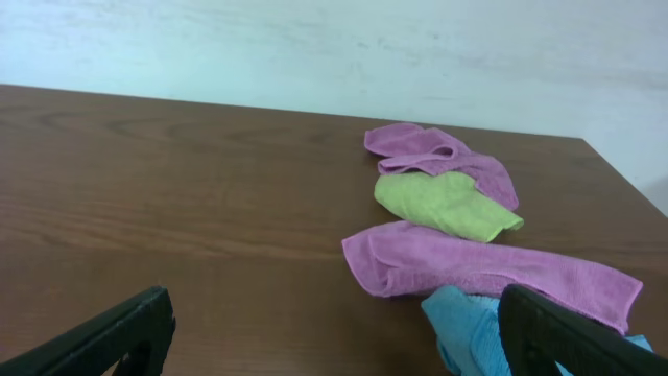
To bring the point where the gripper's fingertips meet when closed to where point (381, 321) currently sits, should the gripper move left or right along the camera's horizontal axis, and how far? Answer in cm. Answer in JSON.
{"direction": "right", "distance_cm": 5.1}

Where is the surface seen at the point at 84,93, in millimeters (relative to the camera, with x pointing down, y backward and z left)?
(-172, -622, 458)

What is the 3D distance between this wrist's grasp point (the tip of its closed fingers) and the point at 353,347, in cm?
25.0

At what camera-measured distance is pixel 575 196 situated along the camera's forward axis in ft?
1.76

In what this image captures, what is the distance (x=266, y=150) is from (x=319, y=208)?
0.500 ft

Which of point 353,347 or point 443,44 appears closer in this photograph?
point 353,347

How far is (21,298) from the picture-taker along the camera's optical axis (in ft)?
1.05

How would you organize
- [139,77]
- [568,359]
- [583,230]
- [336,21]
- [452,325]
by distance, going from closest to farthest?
[568,359] → [452,325] → [583,230] → [336,21] → [139,77]

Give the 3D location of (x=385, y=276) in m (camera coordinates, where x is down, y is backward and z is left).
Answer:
(0.094, -0.356, -0.058)

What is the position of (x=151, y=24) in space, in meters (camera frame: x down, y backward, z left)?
(-0.273, -0.567, 0.302)

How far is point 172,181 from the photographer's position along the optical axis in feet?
1.53

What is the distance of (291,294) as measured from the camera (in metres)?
0.35

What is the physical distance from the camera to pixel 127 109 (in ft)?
1.96

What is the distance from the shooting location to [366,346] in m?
0.32

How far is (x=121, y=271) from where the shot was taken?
0.35m

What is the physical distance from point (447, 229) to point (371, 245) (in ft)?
0.32

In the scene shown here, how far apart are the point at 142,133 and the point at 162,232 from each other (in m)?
0.23

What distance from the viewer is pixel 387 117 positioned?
670 millimetres

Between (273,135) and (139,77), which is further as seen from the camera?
(139,77)

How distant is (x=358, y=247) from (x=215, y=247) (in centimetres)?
16.5

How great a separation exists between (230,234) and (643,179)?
89.7 cm

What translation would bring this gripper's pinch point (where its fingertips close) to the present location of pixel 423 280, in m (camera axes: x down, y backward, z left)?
(0.056, -0.231, -0.089)

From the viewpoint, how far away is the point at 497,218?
0.41m

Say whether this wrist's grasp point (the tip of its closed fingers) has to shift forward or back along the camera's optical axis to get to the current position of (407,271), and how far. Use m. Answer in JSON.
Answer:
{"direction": "forward", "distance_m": 0.234}

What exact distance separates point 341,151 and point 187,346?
14.16 inches

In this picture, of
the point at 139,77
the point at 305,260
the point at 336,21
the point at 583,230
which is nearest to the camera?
the point at 305,260

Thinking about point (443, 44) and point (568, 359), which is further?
point (443, 44)
